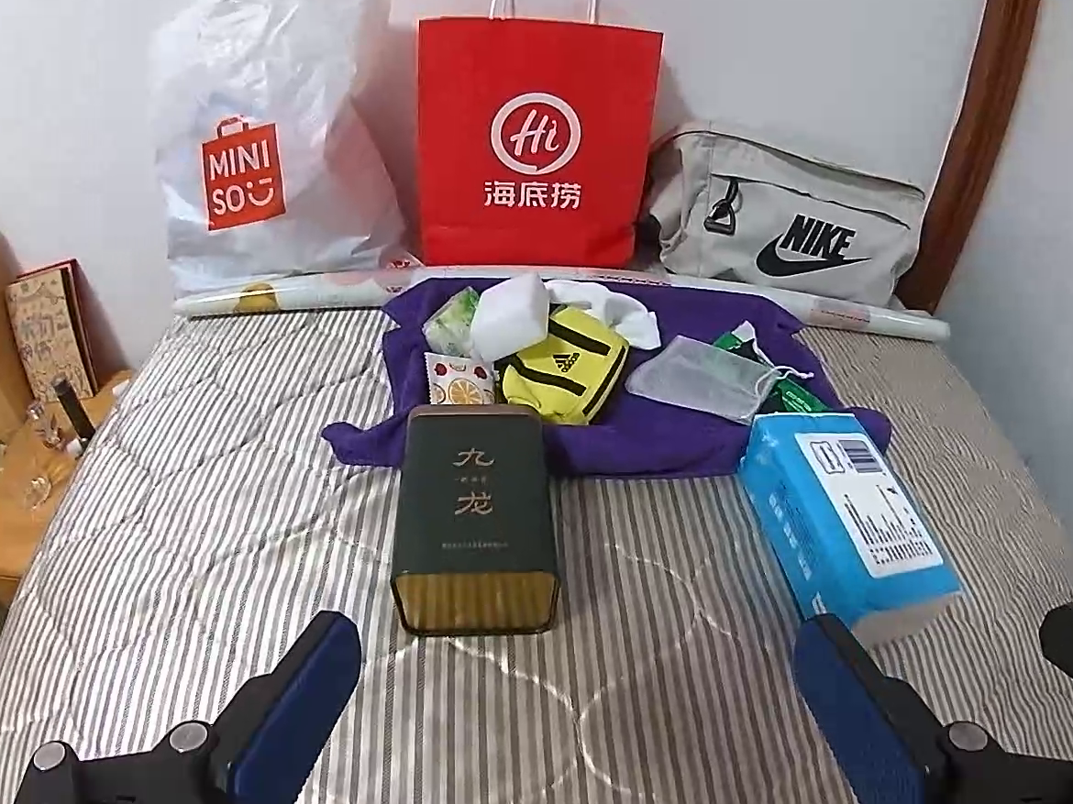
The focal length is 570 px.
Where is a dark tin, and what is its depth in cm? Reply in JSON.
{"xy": [478, 527], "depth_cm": 26.6}
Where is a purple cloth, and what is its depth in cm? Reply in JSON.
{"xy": [661, 440], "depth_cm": 37.1}
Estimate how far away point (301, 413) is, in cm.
39.9
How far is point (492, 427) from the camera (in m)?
0.318
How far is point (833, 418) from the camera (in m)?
0.367
